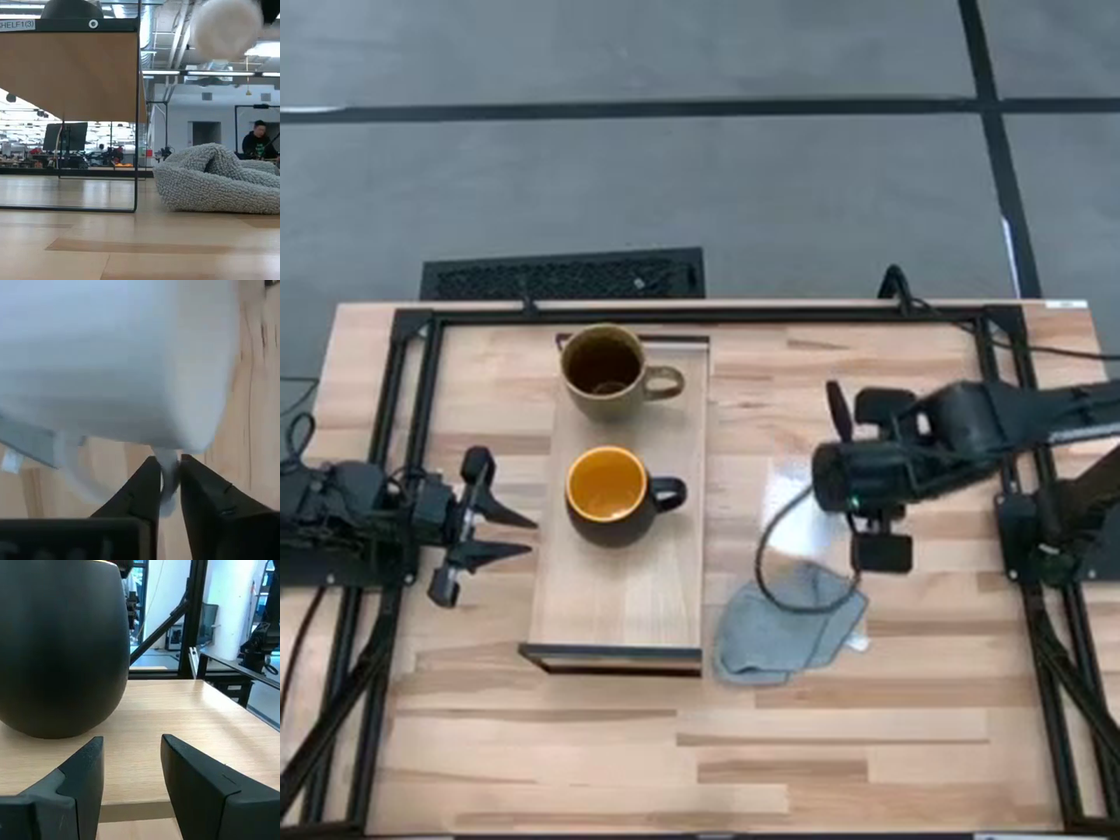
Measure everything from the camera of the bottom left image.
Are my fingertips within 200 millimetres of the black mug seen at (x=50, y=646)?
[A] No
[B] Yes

[B] Yes

